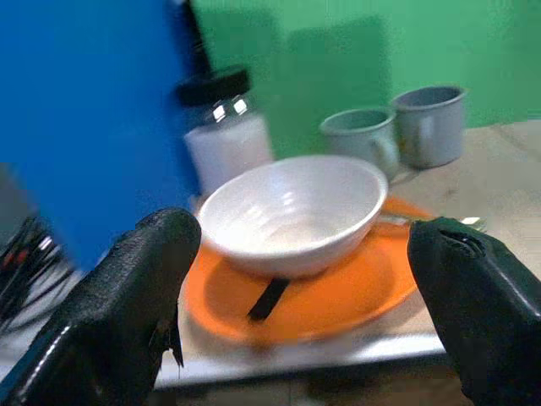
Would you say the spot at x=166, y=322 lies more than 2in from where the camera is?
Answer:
yes
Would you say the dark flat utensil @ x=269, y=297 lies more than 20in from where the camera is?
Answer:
no
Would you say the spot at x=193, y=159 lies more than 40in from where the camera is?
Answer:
no
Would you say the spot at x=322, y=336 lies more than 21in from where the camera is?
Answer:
no
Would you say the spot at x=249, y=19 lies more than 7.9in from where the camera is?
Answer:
yes
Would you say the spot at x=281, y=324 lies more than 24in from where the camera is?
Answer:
no
